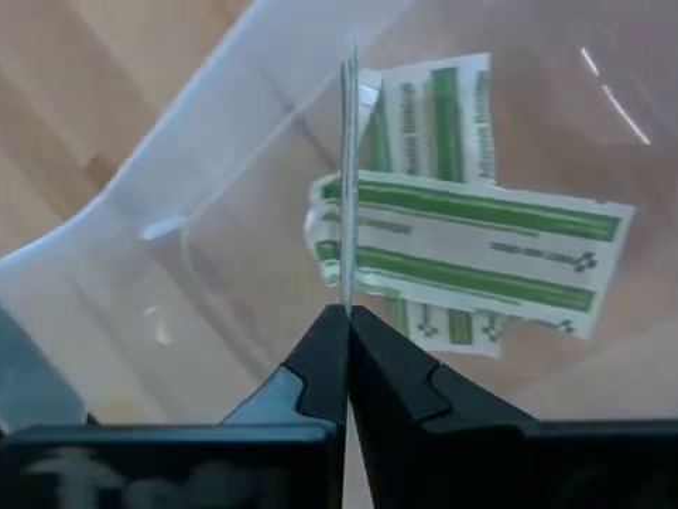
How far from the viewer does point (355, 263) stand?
14.7cm

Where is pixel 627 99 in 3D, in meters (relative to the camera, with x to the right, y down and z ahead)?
(0.074, -0.040, 0.122)

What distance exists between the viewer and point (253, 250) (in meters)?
0.17

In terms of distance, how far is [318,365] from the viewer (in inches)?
2.93

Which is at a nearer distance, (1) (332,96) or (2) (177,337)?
(1) (332,96)

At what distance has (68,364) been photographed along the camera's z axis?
21.8 cm

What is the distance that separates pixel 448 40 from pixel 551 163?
0.04 meters

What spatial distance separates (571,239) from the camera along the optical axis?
0.13 metres

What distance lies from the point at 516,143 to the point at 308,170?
0.06 m

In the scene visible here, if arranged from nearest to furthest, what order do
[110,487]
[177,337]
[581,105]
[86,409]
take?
[110,487]
[581,105]
[177,337]
[86,409]

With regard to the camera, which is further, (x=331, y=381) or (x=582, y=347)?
(x=582, y=347)

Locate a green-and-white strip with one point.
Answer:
(349,185)

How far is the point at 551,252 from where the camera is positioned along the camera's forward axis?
0.434 ft

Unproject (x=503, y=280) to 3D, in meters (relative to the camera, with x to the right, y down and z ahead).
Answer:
(0.048, 0.008, 0.139)

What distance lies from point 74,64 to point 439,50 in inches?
5.17

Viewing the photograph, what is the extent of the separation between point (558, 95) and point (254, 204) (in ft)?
0.32

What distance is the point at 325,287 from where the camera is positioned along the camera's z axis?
0.16m

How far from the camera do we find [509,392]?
15.5 cm
